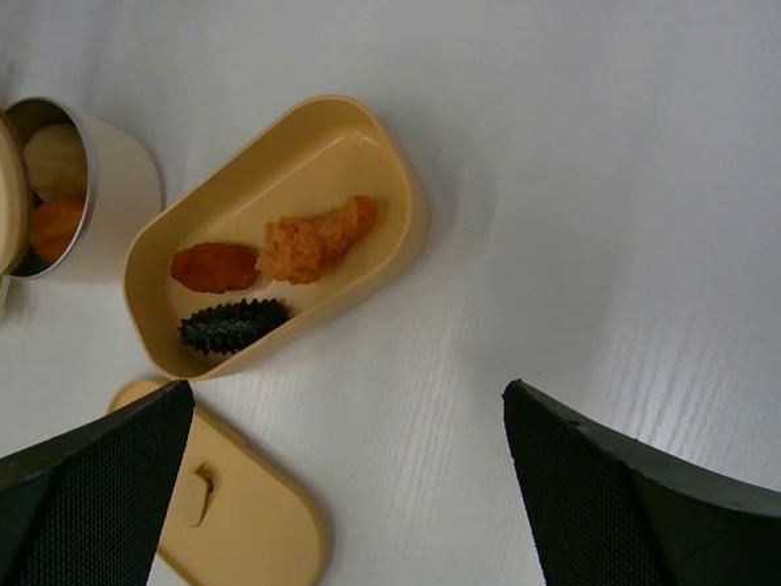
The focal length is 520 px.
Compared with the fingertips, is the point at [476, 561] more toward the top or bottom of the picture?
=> Bottom
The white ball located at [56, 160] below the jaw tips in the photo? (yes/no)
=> No
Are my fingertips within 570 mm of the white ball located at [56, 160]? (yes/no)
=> Yes
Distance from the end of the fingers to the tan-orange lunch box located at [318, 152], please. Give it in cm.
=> 20.1 cm
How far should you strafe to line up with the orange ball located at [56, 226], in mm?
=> Left 192 mm
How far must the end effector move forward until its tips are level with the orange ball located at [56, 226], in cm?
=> 18.4 cm
